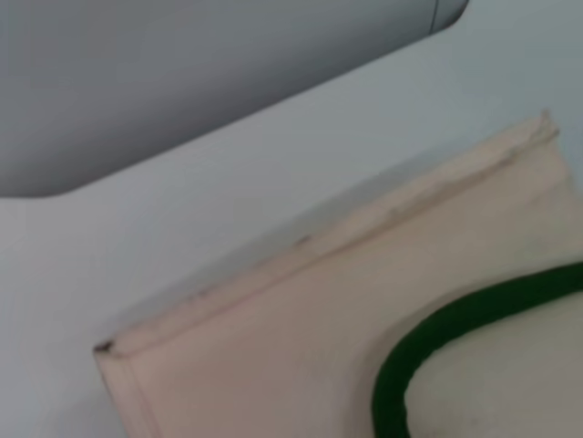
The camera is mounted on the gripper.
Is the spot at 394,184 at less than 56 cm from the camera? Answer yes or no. yes
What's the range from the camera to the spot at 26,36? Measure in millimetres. around 298 mm
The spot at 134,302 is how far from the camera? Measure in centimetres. around 30.5 cm
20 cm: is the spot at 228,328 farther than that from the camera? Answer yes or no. yes
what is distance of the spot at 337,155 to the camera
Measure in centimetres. around 35.7 cm
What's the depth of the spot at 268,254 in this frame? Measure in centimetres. around 31.9 cm
